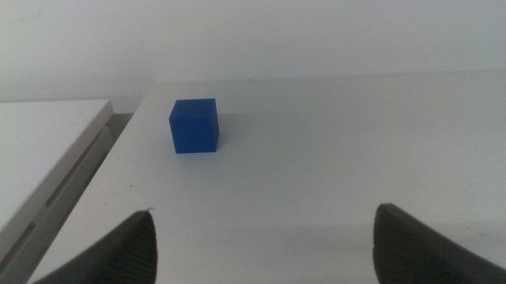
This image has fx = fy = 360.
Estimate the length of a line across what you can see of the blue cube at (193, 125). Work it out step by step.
Actual size ≈ 6.7 cm
Opposite edges: (192, 100), (195, 152)
Size in the image = sqrt((195 - 192)^2 + (152 - 100)^2) = 52 px
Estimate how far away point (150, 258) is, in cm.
11.3
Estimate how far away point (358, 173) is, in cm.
38.9
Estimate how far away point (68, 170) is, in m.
0.445
